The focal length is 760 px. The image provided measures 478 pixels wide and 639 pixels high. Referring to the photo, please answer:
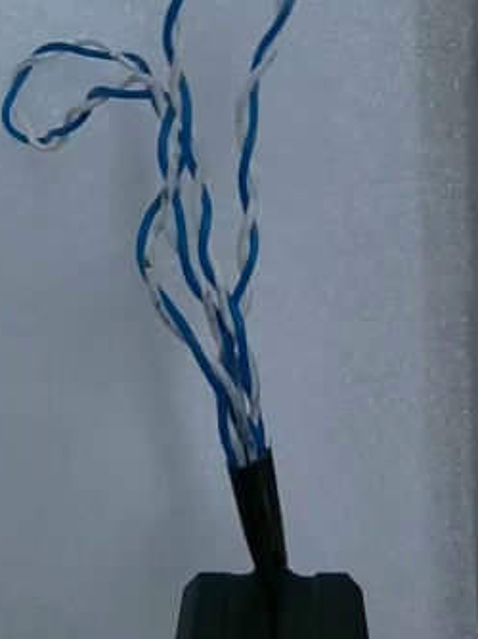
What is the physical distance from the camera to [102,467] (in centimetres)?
14.1

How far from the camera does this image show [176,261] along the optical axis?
0.129 metres

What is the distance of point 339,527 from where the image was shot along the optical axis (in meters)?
0.154

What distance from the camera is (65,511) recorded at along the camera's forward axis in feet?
0.467

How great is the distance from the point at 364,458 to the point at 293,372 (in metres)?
0.024

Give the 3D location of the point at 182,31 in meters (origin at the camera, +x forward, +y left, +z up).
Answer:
(0.116, 0.009, 0.046)

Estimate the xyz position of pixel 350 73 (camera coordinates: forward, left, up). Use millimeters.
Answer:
(123, -19, 41)

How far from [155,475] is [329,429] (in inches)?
1.31

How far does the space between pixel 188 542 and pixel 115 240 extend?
0.061m

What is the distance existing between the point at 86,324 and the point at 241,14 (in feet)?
0.189

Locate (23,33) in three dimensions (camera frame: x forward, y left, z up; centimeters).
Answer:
(11.2, 3.3, 4.4)

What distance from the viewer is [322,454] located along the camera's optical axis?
148 millimetres

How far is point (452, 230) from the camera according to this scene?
13.5 centimetres

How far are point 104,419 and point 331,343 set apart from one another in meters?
0.043

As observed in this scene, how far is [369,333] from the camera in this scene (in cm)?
14.1

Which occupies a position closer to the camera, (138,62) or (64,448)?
(138,62)

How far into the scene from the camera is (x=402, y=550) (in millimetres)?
159

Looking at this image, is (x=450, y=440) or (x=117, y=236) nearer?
(x=117, y=236)

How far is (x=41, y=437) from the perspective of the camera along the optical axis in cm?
13.6

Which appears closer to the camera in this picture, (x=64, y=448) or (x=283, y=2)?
(x=283, y=2)

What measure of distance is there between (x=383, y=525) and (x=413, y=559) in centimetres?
1.2
